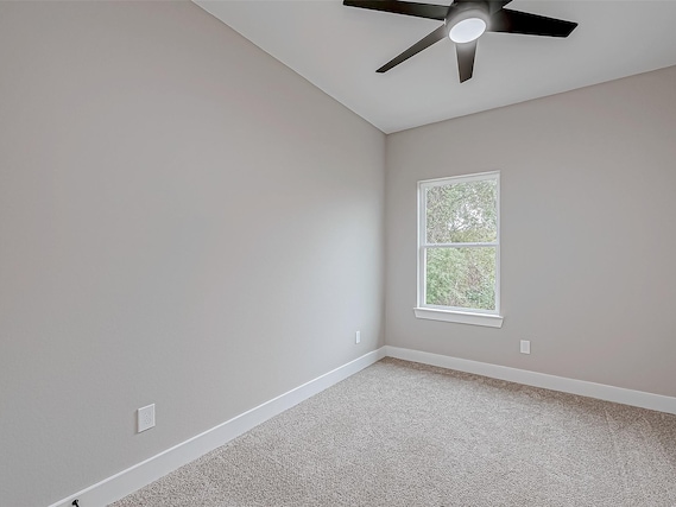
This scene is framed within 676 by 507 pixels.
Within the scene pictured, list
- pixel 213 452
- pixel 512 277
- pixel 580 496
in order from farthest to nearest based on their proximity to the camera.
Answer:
pixel 512 277 → pixel 213 452 → pixel 580 496

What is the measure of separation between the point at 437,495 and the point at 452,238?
250cm

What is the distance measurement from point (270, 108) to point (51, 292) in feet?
5.78

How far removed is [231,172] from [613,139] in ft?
9.86

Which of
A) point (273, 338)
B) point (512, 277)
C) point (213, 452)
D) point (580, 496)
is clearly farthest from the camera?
point (512, 277)

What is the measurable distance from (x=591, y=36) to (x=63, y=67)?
9.74ft

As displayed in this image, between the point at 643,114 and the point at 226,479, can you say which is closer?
the point at 226,479

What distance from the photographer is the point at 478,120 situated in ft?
11.2

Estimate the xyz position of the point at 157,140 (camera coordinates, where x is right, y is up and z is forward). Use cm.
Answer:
(-96, 60, 183)

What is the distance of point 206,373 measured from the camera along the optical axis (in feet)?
6.83

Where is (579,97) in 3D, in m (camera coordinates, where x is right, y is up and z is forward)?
(2.04, 1.32, 2.94)

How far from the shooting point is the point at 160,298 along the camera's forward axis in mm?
1851

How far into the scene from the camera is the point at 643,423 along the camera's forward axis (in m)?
2.43

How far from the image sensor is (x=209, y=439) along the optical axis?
2083 mm

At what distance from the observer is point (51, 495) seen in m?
1.46

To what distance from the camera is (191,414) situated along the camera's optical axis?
200 cm

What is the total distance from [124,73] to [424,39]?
153 centimetres

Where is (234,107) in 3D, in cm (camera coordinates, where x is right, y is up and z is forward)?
(-67, 95, 225)

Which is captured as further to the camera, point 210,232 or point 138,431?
point 210,232

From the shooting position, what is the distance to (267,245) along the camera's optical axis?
2.48 meters

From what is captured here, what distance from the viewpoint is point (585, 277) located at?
9.56ft

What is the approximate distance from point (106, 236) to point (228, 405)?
1268mm

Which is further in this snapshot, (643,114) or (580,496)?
(643,114)
